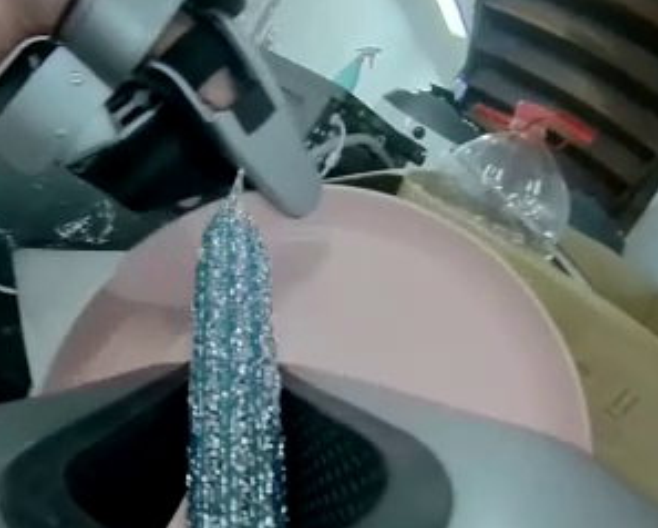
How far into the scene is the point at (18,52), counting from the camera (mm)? 72 mm
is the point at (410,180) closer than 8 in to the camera no
